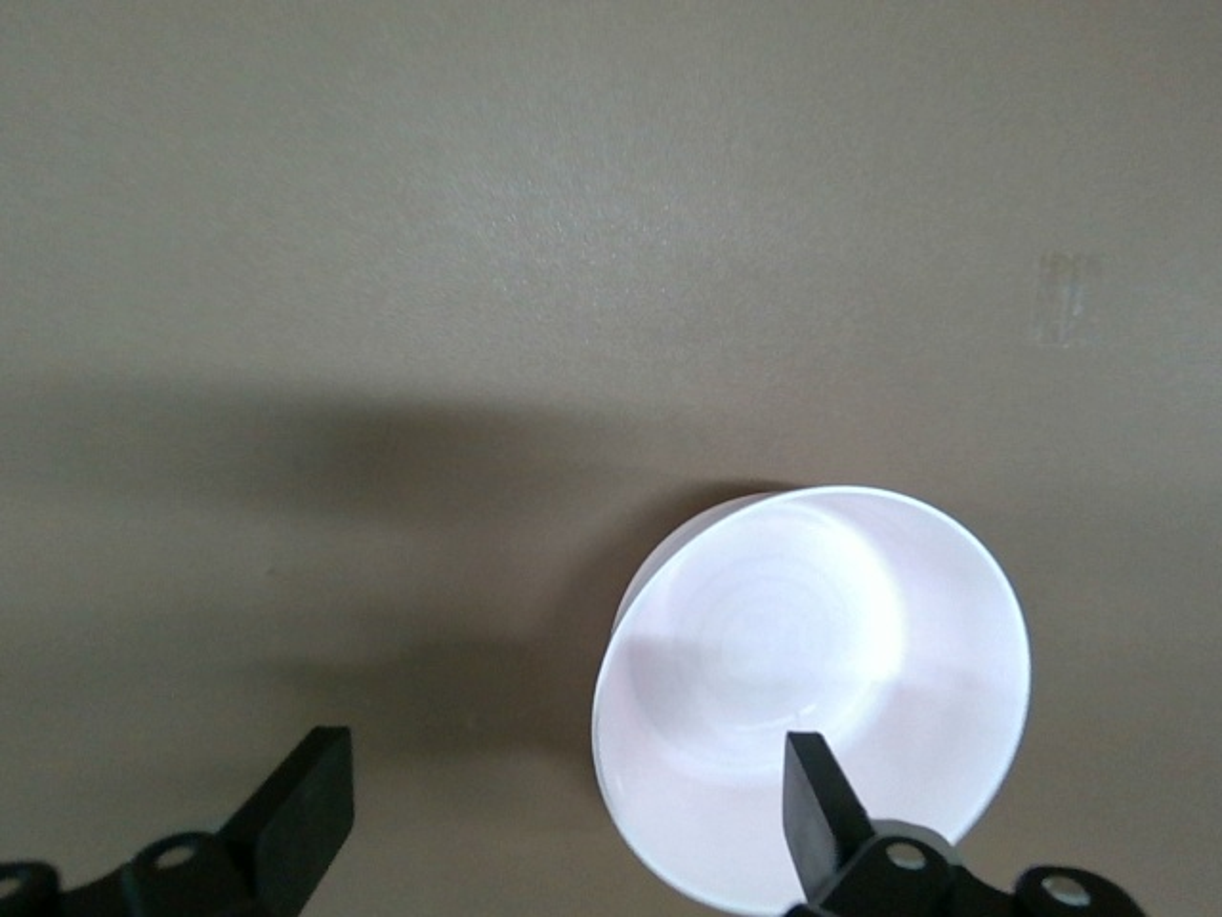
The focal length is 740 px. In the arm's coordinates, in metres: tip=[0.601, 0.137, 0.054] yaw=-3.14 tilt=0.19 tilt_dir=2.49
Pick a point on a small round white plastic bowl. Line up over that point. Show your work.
Small round white plastic bowl: pixel (842, 612)
Spot straight below the gripper: (549, 616)
Offset right in the picture ≈ 0.097 m
Offset up in the picture ≈ -0.004 m
Picture right, in the arm's axes = (cos(yaw), sin(yaw)) = (cos(-3.14), sin(-3.14)) = (-1.000, -0.002)
Picture up, in the arm's axes = (-sin(yaw), cos(yaw)) = (0.002, -1.000)
Move = offset right * picture right + offset up * picture up = 0.097 * (-1.000, -0.002) + (-0.004) * (0.002, -1.000) = (-0.097, 0.004) m
Goal = tip + move = (0.601, 0.137) + (-0.097, 0.004) = (0.504, 0.141) m
Length of the move = sqrt((-0.097)^2 + 0.004^2) = 0.097 m
Lined up to begin with (within 0.02 m)? 0.097 >= 0.02, so no
